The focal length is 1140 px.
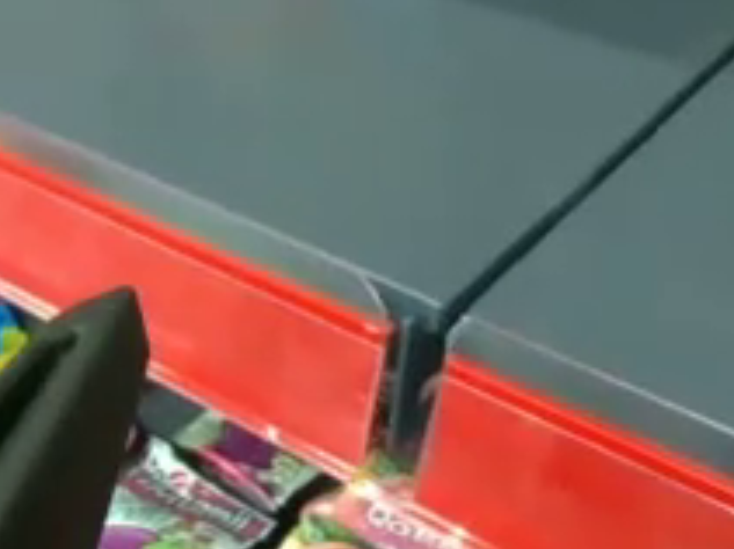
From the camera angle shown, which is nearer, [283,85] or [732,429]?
[732,429]

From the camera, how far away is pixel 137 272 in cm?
30.8

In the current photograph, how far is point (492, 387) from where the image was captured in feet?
0.800

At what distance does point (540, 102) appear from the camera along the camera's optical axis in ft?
1.097

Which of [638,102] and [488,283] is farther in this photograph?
[638,102]

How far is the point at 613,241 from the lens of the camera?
0.906ft

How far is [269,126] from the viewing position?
334 mm

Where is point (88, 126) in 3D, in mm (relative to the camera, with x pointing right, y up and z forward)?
(-76, 41, 339)

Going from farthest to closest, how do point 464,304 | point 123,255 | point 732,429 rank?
point 123,255 → point 464,304 → point 732,429

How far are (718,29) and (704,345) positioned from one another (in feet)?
0.514

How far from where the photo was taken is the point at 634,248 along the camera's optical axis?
0.274m

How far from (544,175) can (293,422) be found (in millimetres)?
92

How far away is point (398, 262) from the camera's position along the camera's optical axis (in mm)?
274

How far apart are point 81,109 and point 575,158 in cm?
14.3

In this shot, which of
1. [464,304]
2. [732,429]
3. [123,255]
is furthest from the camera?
[123,255]

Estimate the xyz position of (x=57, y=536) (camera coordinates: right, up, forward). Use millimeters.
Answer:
(-27, -23, 103)

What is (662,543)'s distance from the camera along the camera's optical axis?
0.224m

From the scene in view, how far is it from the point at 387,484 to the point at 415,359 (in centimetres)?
3.0

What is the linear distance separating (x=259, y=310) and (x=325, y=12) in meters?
0.146

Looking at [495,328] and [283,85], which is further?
[283,85]

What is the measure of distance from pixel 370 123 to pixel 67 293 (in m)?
0.097

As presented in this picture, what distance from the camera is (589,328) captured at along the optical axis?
0.250m

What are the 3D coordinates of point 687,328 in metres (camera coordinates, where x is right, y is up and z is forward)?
(0.072, -0.012, 0.249)
